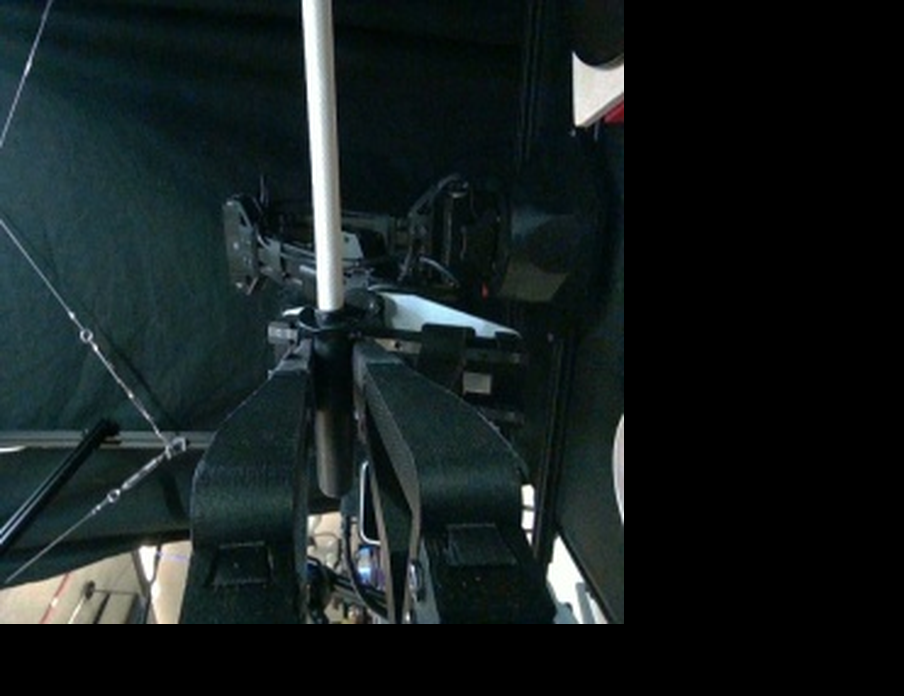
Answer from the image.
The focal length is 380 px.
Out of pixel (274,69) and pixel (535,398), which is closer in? pixel (535,398)
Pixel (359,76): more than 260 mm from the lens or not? yes
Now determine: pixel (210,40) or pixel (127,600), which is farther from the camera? pixel (127,600)
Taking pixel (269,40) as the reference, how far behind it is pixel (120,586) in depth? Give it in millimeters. 1996 mm
